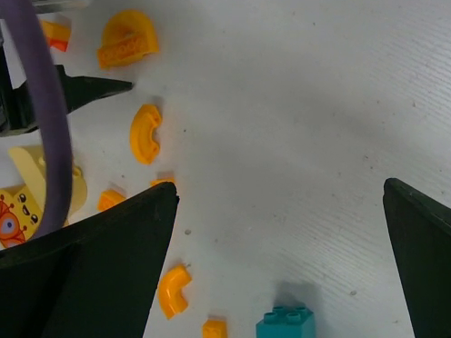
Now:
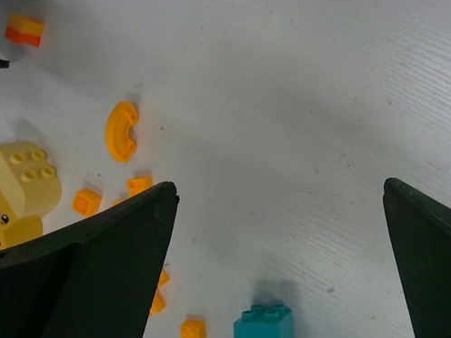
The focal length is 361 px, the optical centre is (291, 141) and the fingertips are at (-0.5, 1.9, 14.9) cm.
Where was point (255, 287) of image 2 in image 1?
[276, 289]
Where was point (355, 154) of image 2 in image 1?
[379, 156]
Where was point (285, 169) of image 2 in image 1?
[307, 171]
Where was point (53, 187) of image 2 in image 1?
[79, 188]
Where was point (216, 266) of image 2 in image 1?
[238, 268]
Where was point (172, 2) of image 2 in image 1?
[194, 6]
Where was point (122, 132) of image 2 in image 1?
[146, 134]
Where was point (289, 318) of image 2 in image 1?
[311, 321]
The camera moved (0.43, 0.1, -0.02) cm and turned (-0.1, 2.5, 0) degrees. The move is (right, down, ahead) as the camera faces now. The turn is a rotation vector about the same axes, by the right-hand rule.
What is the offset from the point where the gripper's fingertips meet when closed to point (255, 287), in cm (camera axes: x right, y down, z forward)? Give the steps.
In image 1: (276, 289)
Lens distortion: small
Corrected for the turn = (276, 289) rotated by (0.1, -2.5, 0) degrees = (260, 289)
Parallax in x = 260 - 255 = 5 px, too small to triangulate
Estimated depth: about 25.6 cm
Right of the camera = (x - centre x) * depth / focal length = (255 - 291) * 25.6 / 361 = -2.6 cm
Down from the camera = (y - centre y) * depth / focal length = (287 - 141) * 25.6 / 361 = 10.4 cm
Offset = (right, down, depth) - fingertips = (-2.6, 10.4, 25.6) - (-0.5, 1.9, 14.9) = (-2.1, 8.5, 10.7) cm
Would closing now pinch that exact spot? no
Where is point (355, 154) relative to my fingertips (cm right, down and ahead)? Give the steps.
In image 1: (379, 156)
Lens distortion: small
Corrected for the turn = (379, 156) rotated by (0.1, -2.5, 0) degrees = (362, 155)
Parallax in x = 362 - 355 = 7 px, too small to triangulate
Estimated depth: about 22.9 cm
Right of the camera = (x - centre x) * depth / focal length = (355 - 291) * 22.9 / 361 = 4.1 cm
Down from the camera = (y - centre y) * depth / focal length = (154 - 141) * 22.9 / 361 = 0.8 cm
Offset = (right, down, depth) - fingertips = (4.1, 0.8, 22.9) - (-0.5, 1.9, 14.9) = (4.6, -1.1, 8.0) cm
Would closing now pinch that exact spot? no
